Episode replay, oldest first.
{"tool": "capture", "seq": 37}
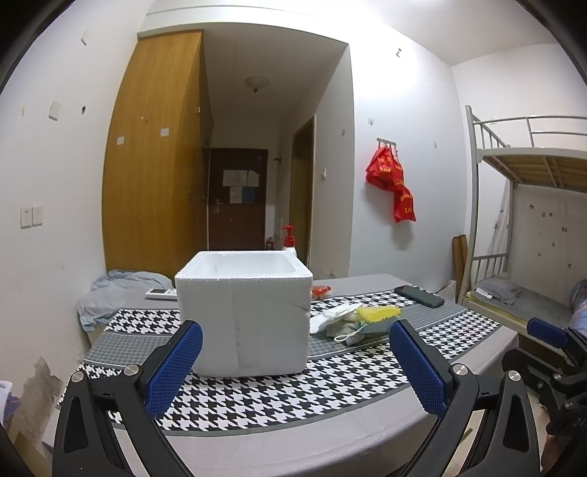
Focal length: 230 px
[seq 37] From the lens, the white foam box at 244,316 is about 28.0 centimeters away.
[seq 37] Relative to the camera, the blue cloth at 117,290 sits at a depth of 105.7 centimeters.
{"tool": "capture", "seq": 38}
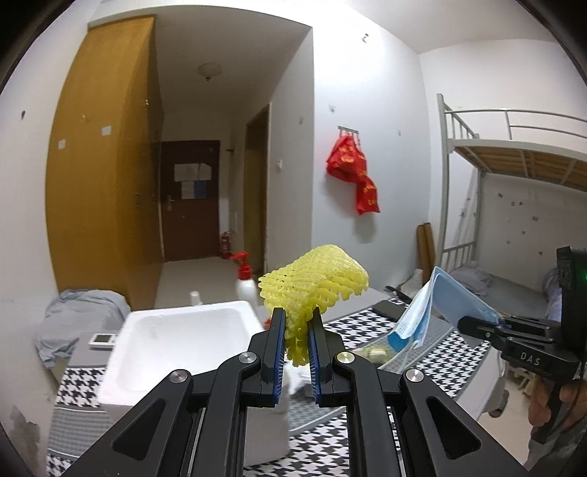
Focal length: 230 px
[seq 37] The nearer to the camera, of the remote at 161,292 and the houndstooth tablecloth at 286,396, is the houndstooth tablecloth.
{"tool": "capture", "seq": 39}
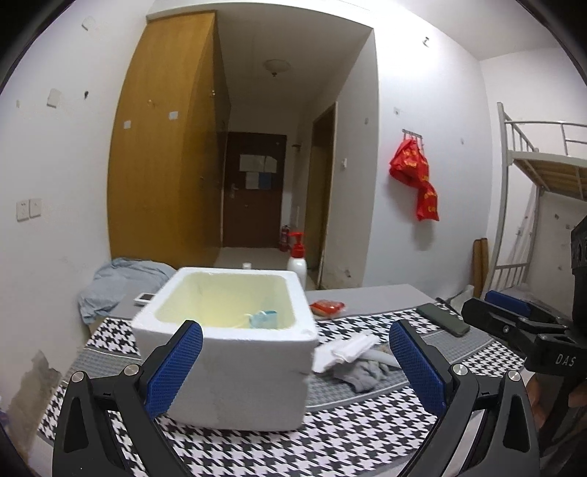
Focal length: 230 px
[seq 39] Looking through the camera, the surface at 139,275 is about 114.7 centimeters away.
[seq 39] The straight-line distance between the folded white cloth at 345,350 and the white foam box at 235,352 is 20.7 centimeters.
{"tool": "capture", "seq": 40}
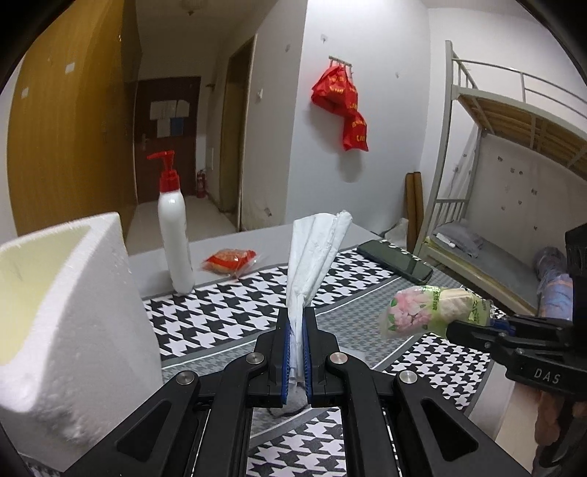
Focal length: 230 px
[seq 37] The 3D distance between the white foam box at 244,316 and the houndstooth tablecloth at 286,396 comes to 12.9 centimeters.
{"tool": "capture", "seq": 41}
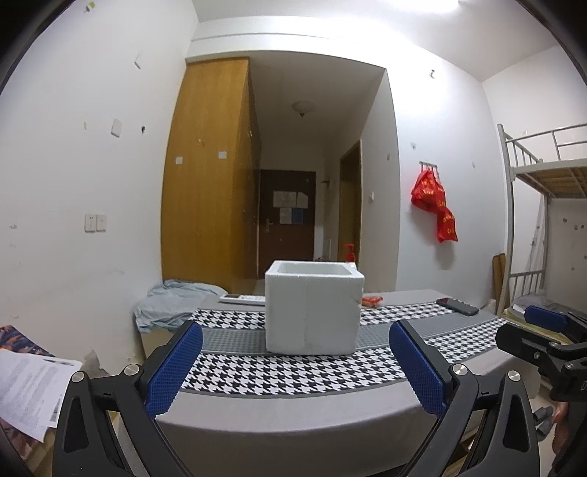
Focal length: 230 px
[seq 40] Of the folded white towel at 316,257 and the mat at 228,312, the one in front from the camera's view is the folded white towel.
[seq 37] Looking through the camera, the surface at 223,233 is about 390.6 centimeters away.
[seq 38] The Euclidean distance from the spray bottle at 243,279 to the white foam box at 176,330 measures 18.1 centimeters.
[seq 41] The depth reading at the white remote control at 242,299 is 70.3 centimeters.
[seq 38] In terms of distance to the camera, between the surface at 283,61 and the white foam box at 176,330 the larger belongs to the surface at 283,61.
